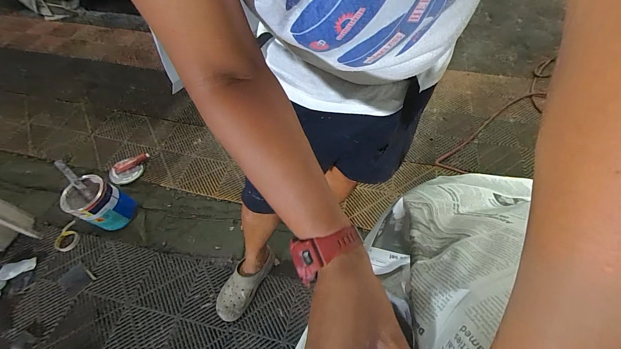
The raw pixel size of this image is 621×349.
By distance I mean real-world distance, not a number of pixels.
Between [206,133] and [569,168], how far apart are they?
158.1cm

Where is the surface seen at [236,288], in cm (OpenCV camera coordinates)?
(-26.3, 40.9, 100.1)

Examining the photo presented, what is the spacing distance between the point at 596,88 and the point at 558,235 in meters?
0.068

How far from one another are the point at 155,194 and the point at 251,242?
66.5 cm

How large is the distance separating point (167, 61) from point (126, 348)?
1.123 meters

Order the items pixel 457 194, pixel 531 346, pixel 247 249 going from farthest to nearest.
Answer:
1. pixel 247 249
2. pixel 457 194
3. pixel 531 346

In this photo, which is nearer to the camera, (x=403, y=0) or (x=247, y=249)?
(x=403, y=0)

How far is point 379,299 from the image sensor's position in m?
0.260

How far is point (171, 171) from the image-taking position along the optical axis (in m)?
1.405

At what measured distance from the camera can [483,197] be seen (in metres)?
0.518

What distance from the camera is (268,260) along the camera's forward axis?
1076mm

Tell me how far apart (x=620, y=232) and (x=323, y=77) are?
1.298ft

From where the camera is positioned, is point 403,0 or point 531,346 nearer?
point 531,346

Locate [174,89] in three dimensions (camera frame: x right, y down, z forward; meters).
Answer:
(-0.644, -0.401, 1.329)

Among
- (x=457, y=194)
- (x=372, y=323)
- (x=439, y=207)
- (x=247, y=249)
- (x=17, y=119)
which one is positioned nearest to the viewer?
(x=372, y=323)

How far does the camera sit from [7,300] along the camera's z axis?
1.037 m

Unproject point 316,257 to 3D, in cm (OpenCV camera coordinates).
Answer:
(0.6, 8.2, 27.6)

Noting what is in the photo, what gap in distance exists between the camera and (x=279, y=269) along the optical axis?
1091 mm

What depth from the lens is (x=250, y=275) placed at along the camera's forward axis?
1.010 metres

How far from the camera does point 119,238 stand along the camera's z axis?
116.6 cm

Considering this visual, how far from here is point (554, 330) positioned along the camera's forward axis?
14.1 cm

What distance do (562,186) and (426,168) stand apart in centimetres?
134.8

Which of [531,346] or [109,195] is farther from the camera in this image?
[109,195]
